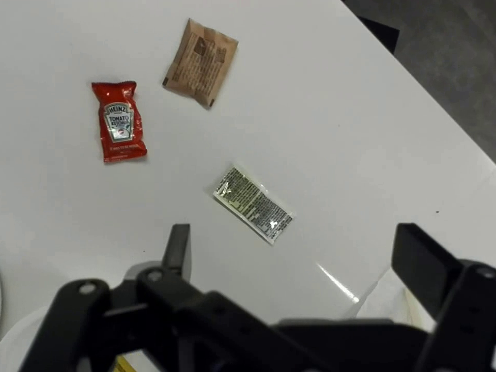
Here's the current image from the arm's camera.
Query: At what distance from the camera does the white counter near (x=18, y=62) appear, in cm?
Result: About 32.7 cm
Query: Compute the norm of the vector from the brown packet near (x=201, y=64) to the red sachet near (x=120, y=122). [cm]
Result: About 8.9 cm
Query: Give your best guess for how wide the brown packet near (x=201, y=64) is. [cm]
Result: About 4.9 cm
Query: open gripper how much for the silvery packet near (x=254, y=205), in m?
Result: About 0.037 m
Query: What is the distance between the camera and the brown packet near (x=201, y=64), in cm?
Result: About 33.6 cm
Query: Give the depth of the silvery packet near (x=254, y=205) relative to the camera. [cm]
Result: About 36.4 cm
